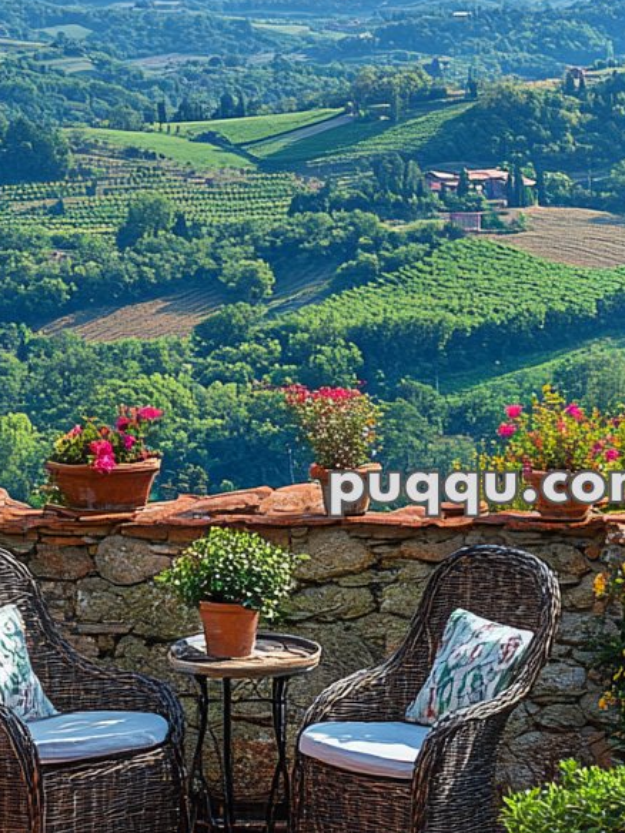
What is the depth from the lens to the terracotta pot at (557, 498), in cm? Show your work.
Edge pixels: (534, 506), (593, 506)
Actual span across the view ≈ 20.5 cm
Span in pixels = 593 - 534 = 59 px
Focal length ≈ 2070 px
Distance from the camera = focal length · actual span / span in pixels = 2070 · 20.5 / 59 = 719.2 cm
